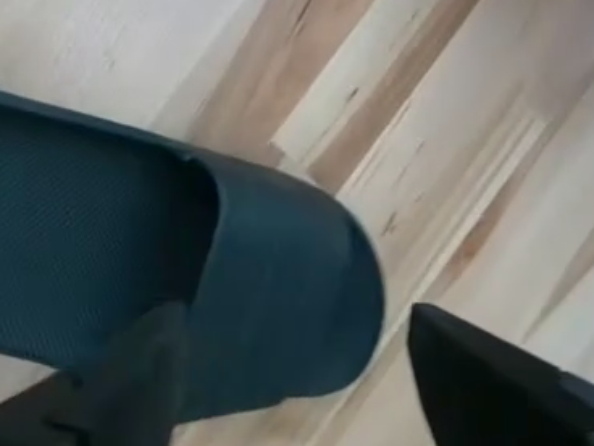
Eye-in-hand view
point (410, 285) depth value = 11.4 in
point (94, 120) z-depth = 7.0 in
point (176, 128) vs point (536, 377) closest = point (536, 377)
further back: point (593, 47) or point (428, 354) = point (593, 47)
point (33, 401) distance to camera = 2.5 in
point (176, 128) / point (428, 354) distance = 5.5 in
